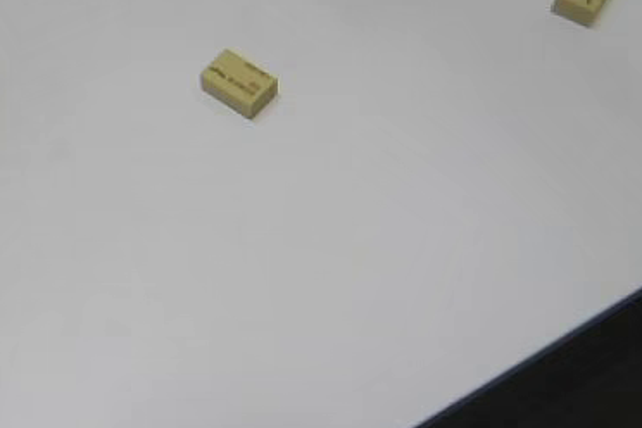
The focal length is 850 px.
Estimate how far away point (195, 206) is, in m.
0.38
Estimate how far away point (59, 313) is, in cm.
35.8
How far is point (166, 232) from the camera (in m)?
0.38
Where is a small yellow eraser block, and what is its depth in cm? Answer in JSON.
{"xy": [232, 80], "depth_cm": 40.2}
